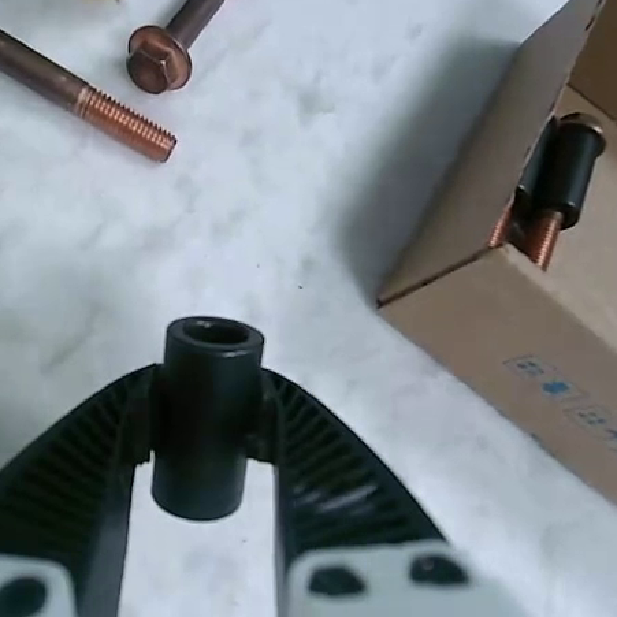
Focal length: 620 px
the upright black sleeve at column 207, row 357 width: 2.1 centimeters
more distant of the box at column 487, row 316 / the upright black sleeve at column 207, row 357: The box
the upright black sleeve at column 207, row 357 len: 4.0 centimeters
